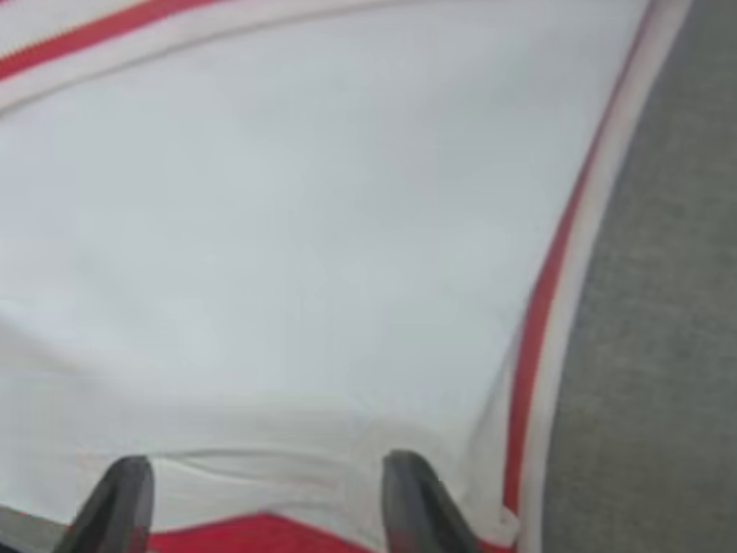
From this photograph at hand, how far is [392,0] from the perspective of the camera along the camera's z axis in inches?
4.94

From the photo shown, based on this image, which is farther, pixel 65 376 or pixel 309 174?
pixel 65 376

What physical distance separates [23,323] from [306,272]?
2.91 inches

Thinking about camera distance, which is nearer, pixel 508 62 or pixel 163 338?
pixel 508 62

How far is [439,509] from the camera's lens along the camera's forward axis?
0.297 ft

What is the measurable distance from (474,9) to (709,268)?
54mm

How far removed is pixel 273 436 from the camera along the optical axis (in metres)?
0.14

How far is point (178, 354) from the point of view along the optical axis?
147 mm

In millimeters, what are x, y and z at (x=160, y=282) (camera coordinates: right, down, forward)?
(-44, 1, 146)

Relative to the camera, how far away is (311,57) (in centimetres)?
13.1

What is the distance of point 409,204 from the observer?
0.13m

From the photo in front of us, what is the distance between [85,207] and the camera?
147 mm

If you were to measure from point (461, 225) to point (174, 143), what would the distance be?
0.06m

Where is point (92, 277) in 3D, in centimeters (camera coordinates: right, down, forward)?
(-6.1, 0.0, 15.0)

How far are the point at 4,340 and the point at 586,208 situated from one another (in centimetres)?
12.9

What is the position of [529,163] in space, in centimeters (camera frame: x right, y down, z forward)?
(2.5, -1.7, 12.2)

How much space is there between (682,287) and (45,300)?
12.8 centimetres

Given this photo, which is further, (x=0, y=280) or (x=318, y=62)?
(x=0, y=280)

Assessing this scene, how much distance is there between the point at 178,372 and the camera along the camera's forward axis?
14.7 cm

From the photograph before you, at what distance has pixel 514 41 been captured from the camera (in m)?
0.12

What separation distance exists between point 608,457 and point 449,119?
0.204 feet
